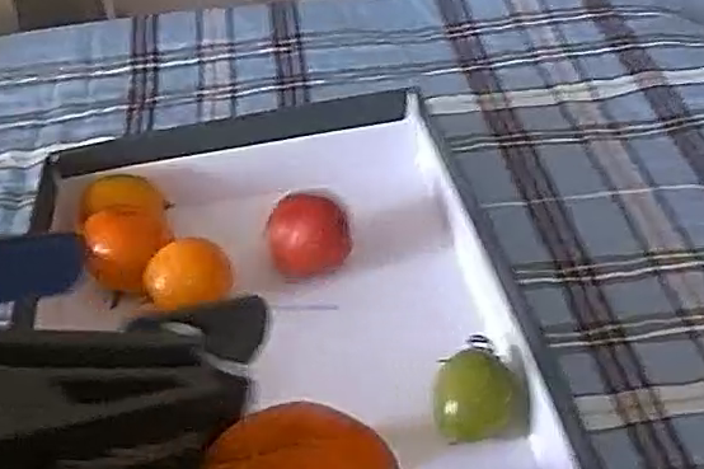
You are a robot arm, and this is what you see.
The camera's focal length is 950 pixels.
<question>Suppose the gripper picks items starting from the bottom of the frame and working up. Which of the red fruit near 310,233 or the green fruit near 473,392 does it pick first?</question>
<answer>The green fruit</answer>
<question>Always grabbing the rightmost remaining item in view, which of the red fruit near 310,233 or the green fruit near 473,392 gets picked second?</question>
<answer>The red fruit</answer>
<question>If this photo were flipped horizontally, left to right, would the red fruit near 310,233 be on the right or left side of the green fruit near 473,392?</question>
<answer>Right</answer>
